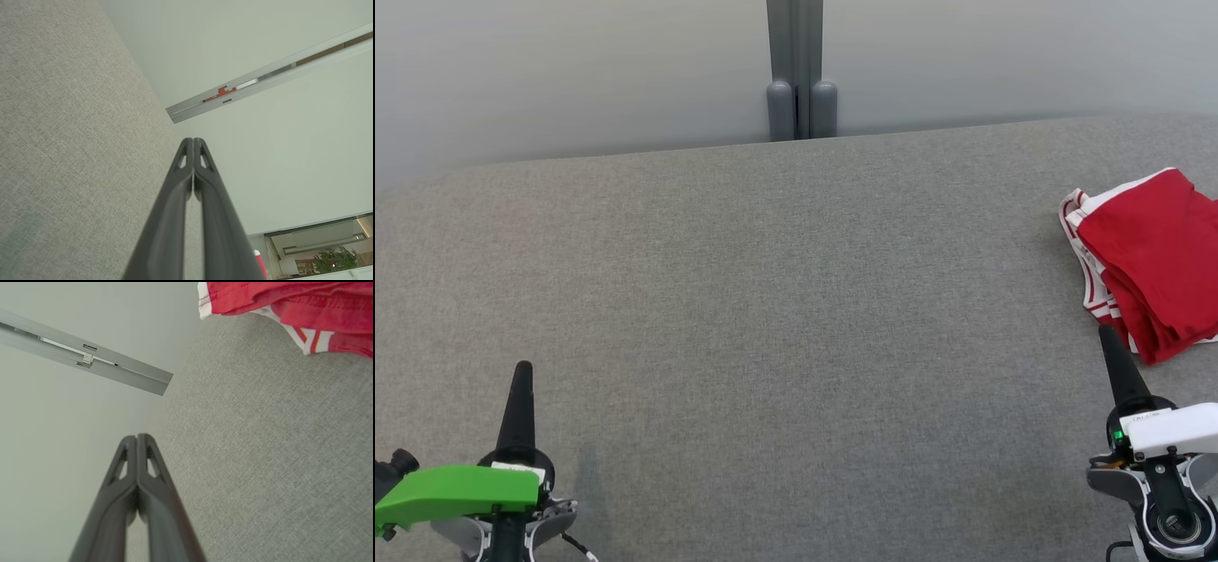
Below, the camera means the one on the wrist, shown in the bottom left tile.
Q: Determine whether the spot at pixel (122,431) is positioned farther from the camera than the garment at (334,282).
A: yes
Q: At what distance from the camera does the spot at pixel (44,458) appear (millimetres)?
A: I'd estimate 816 millimetres.
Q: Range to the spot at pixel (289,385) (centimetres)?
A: 21.8 centimetres.
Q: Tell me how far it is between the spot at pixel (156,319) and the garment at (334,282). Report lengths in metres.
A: Around 0.579 metres.
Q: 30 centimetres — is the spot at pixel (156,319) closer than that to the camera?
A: no
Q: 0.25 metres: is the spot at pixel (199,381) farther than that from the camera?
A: yes
